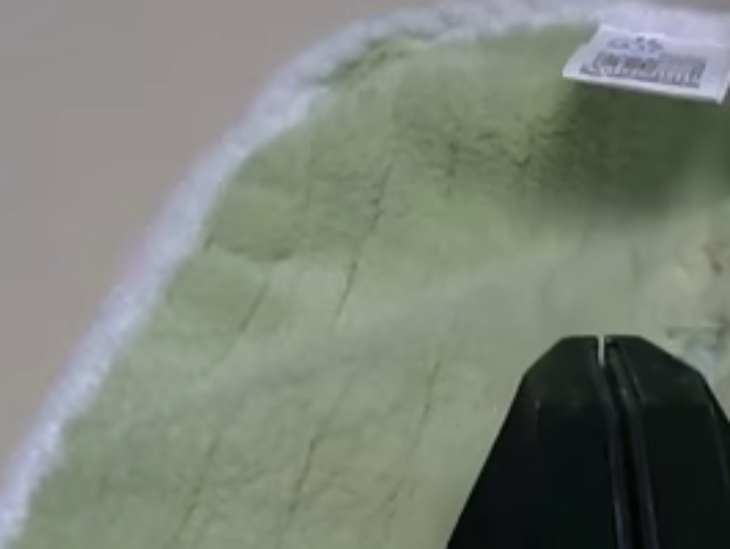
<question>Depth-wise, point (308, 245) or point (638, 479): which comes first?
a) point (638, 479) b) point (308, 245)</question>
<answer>a)</answer>
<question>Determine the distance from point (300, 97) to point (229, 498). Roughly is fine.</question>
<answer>3in</answer>
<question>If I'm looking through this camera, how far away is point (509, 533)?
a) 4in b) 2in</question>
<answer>a)</answer>
